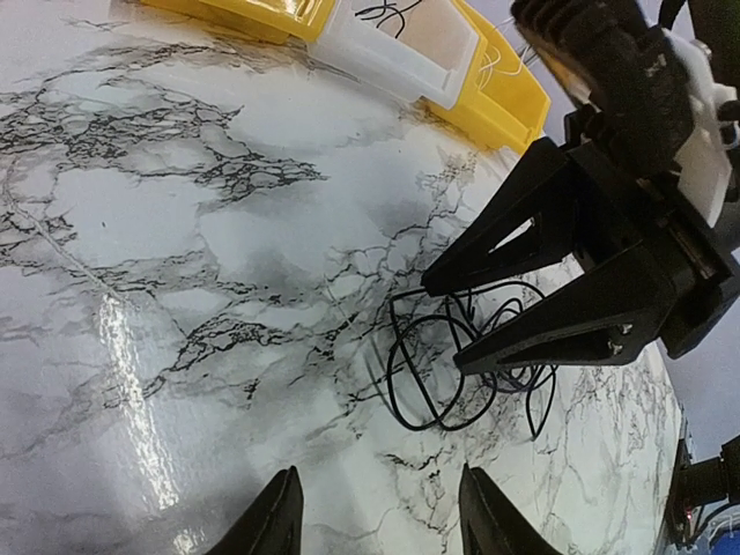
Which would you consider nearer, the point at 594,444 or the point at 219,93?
the point at 219,93

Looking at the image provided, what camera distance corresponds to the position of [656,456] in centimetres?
33.8

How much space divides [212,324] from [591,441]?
10.63 inches

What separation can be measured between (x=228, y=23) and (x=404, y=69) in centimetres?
12.2

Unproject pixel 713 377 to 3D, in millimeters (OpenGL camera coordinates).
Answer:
(581, -160, -488)

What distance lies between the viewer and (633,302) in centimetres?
10.2

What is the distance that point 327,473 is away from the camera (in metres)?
0.123

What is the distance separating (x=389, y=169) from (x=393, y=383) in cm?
13.2

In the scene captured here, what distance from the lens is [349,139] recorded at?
0.722 feet

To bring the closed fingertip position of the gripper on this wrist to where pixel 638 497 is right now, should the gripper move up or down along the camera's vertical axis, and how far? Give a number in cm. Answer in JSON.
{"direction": "down", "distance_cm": 14.4}

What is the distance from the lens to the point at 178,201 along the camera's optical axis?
0.436 feet

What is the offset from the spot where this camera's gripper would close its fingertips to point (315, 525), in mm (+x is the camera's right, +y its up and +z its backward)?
(-22, -26, -18)

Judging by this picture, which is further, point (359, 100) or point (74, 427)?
point (359, 100)

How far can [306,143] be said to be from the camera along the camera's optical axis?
0.194m

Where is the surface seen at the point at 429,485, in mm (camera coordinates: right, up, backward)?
(22, -83, -146)

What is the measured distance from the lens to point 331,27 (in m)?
0.200

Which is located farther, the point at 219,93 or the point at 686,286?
the point at 219,93

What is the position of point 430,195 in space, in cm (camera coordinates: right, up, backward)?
(3.4, 5.7, -24.6)

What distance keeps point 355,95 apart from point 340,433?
21.8 centimetres

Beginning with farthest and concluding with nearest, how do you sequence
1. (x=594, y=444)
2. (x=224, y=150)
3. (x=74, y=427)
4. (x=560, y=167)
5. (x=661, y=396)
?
(x=661, y=396) → (x=594, y=444) → (x=224, y=150) → (x=560, y=167) → (x=74, y=427)

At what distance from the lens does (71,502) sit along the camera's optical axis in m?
0.071

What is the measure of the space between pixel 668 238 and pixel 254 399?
0.478 ft

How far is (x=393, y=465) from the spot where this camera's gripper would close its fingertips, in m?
0.051

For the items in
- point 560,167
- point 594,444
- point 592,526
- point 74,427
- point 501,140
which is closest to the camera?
point 74,427

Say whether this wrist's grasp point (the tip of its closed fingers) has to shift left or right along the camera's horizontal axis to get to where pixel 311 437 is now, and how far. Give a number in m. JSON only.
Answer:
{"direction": "left", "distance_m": 0.024}

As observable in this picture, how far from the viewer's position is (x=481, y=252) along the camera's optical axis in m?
0.157

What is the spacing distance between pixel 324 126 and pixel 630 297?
17.9 cm
